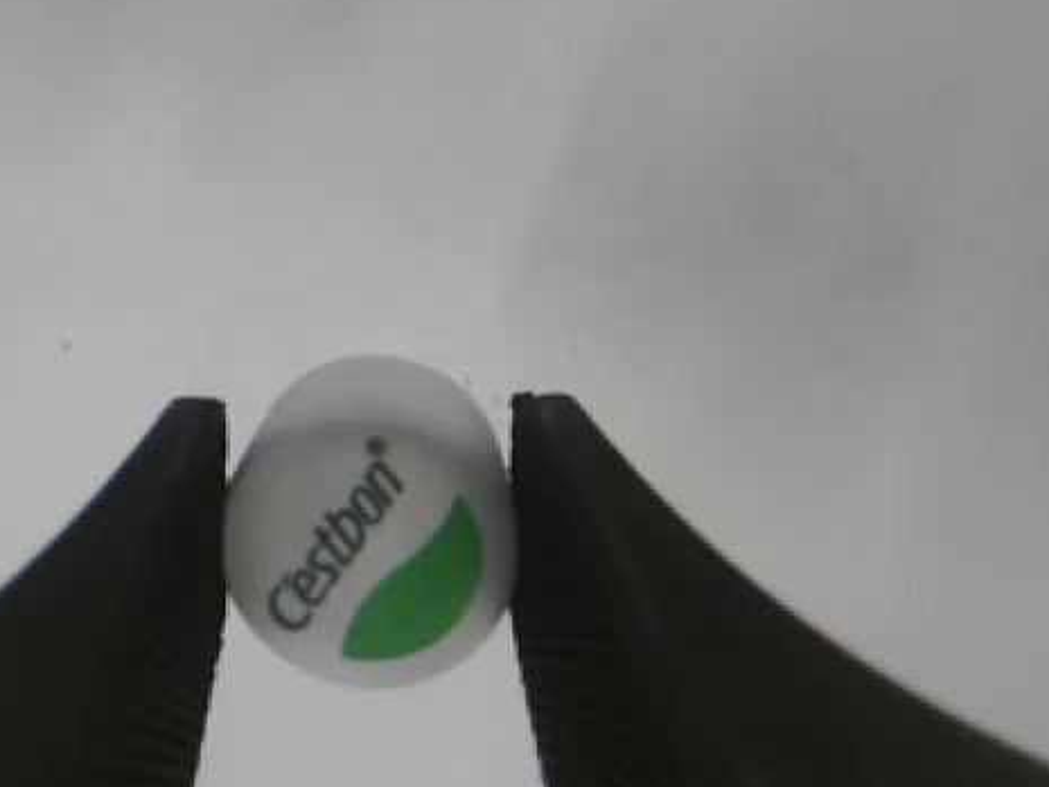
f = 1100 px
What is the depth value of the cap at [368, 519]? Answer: 11 cm
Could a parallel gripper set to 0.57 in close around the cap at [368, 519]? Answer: no
